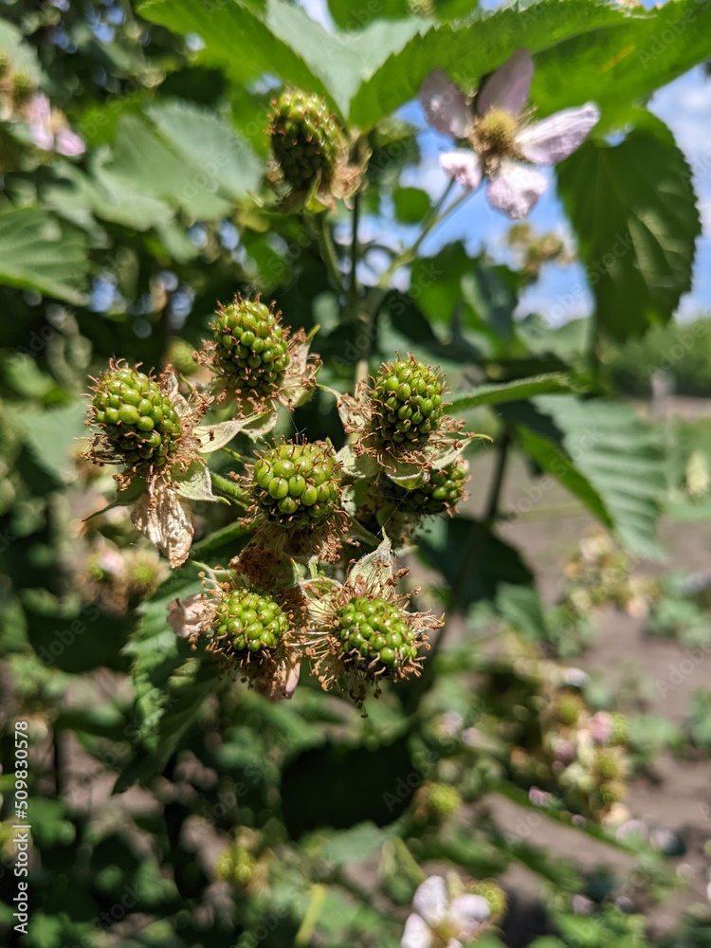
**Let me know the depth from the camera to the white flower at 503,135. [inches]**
About 7.2in.

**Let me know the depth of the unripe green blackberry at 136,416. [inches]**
About 5.8in.

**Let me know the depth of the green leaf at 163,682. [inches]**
About 6.1in.

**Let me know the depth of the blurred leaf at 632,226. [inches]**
About 8.8in.

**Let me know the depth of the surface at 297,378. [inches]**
About 6.4in.

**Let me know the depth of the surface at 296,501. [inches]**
About 5.7in.

